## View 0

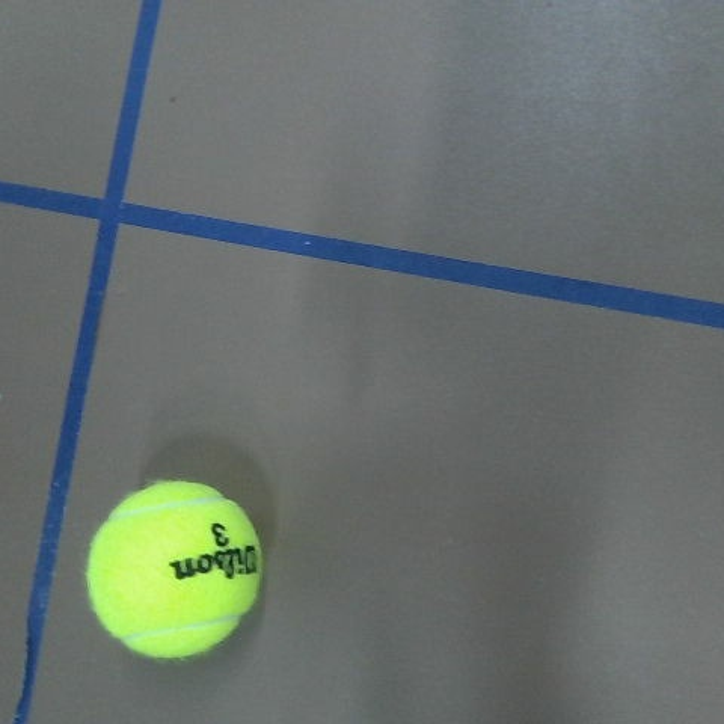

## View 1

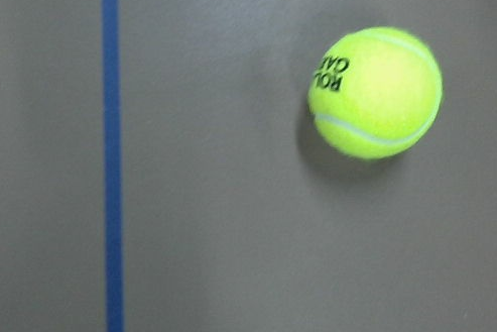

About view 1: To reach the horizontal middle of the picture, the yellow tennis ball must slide left.
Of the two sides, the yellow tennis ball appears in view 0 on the left.
